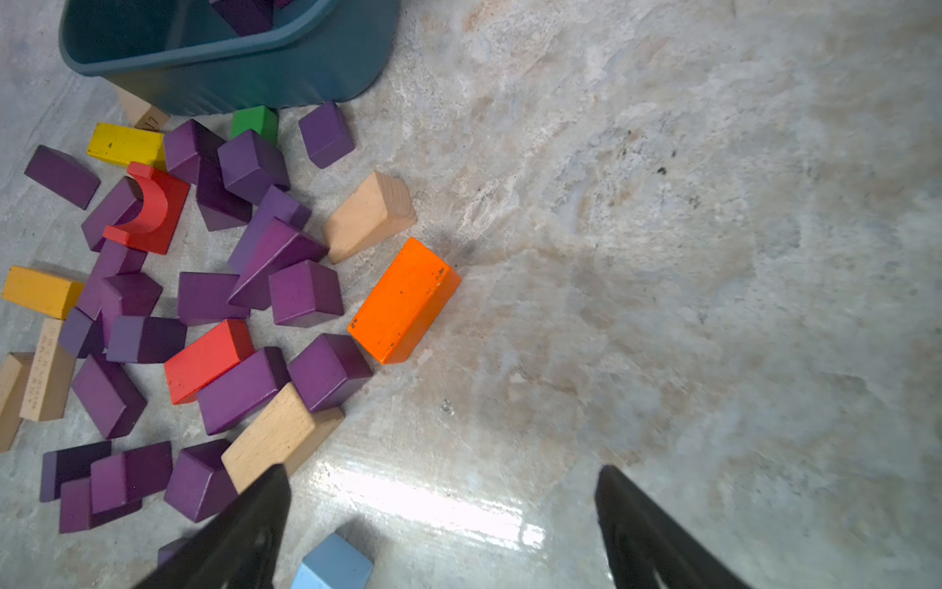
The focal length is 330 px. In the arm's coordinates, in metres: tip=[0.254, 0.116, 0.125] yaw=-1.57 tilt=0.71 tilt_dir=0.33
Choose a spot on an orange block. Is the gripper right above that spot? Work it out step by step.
Orange block: pixel (405, 301)
Spot straight below the gripper: (499, 423)
Error right in the image ≈ -0.050 m
Error up in the image ≈ 0.066 m
Image right, in the arm's axes = (cos(yaw), sin(yaw)) = (cos(-1.57), sin(-1.57)) = (0.001, -1.000)
Image up, in the arm's axes = (-sin(yaw), cos(yaw)) = (1.000, 0.001)
Move = error right · image right + error up · image up = -0.050 · (0.001, -1.000) + 0.066 · (1.000, 0.001) = (0.066, 0.050) m
New position = tip + move = (0.254, 0.116) + (0.066, 0.050) = (0.320, 0.166) m
Length of the move = √(0.066² + 0.050²) = 0.083 m
Lined up (within 0.02 m)? 0.083 ≥ 0.02, so no
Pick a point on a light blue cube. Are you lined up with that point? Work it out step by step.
Light blue cube: pixel (334, 566)
Spot straight below the gripper: (499, 423)
Error right in the image ≈ -0.095 m
Error up in the image ≈ -0.076 m
Image right, in the arm's axes = (cos(yaw), sin(yaw)) = (cos(-1.57), sin(-1.57)) = (0.001, -1.000)
Image up, in the arm's axes = (-sin(yaw), cos(yaw)) = (1.000, 0.001)
Move = error right · image right + error up · image up = -0.095 · (0.001, -1.000) + (-0.076) · (1.000, 0.001) = (-0.076, 0.095) m
New position = tip + move = (0.254, 0.116) + (-0.076, 0.095) = (0.178, 0.211) m
Length of the move = √((-0.076)² + 0.095²) = 0.122 m
Lined up (within 0.02 m)? 0.122 ≥ 0.02, so no
